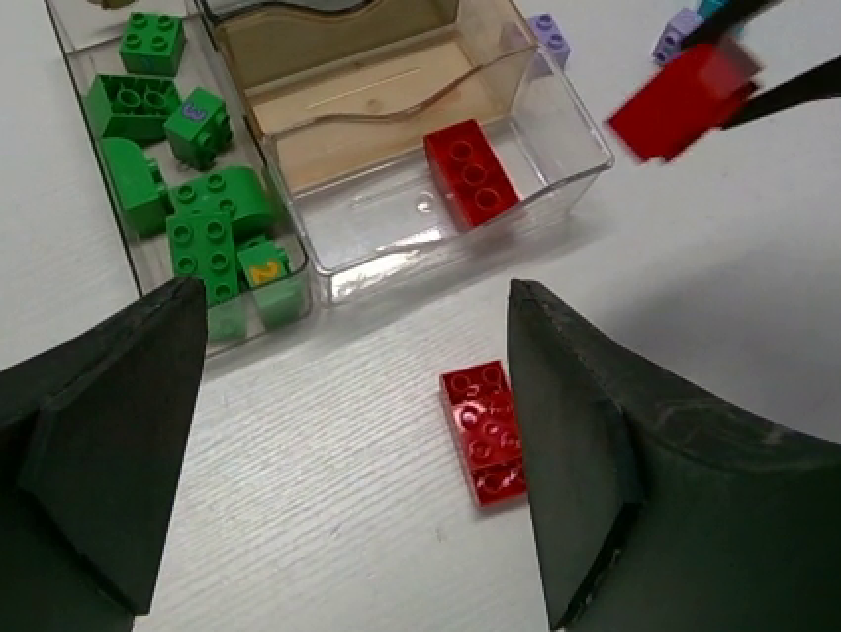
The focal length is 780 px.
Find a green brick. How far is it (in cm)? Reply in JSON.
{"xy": [151, 48], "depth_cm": 46.5}
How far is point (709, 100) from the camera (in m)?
0.235
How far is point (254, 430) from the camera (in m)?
0.382
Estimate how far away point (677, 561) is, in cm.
6.3
